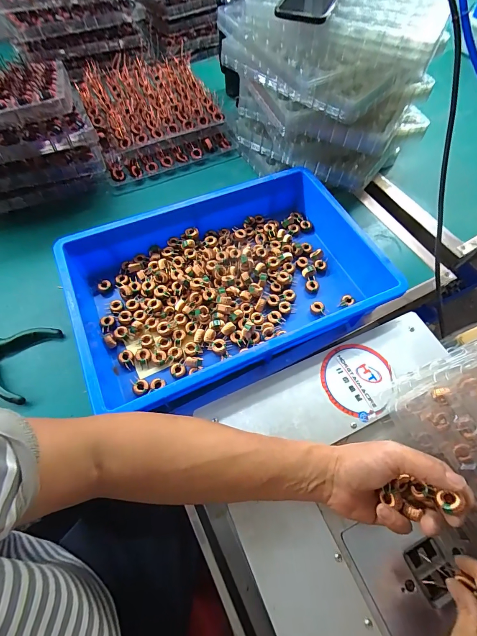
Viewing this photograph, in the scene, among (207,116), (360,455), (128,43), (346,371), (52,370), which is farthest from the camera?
(128,43)

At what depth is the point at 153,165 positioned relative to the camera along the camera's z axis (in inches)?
25.30

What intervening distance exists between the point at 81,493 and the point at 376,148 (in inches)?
25.69

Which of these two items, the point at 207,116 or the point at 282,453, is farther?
the point at 207,116

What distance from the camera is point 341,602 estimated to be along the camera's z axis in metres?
0.304

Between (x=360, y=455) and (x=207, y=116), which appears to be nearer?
(x=360, y=455)

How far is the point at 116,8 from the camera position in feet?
2.326

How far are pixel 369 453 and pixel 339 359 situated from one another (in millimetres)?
141

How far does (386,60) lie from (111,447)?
0.623 meters

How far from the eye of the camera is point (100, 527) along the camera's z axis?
405 mm

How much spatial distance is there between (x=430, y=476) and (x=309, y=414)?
0.138m

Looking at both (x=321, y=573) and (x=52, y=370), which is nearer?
(x=321, y=573)

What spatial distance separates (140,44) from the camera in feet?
2.402

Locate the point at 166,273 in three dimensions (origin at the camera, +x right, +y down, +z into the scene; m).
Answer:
(-0.114, -0.070, 0.495)

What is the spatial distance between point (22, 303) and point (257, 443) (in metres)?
0.485

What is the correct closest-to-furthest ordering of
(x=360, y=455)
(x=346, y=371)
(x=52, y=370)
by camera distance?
1. (x=360, y=455)
2. (x=346, y=371)
3. (x=52, y=370)

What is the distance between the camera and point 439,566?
1.087 feet

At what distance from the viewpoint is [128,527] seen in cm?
42.0

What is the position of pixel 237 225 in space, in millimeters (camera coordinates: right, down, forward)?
(-1, -164, 557)

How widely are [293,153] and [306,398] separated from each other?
0.440m

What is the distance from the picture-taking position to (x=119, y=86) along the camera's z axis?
66.6 centimetres

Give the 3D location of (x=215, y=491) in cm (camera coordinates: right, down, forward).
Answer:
(-2.3, 17.3, 31.3)

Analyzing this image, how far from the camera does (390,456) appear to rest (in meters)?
0.293
